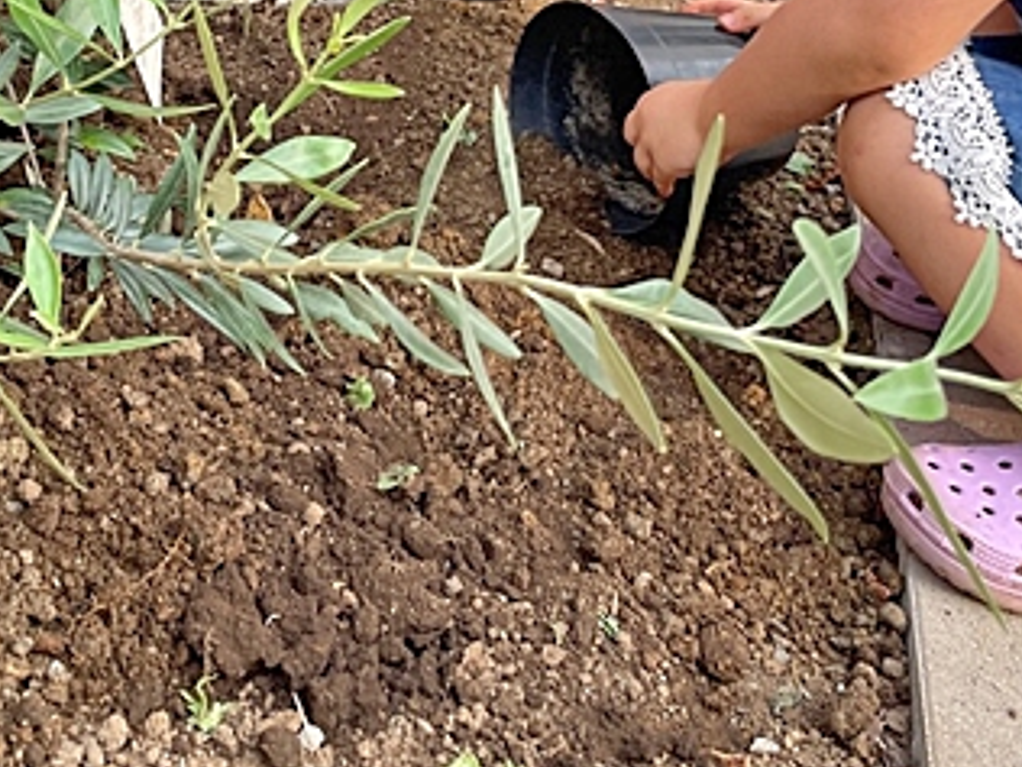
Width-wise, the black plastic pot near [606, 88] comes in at 16 centimeters.
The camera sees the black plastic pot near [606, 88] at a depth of 166 centimeters.
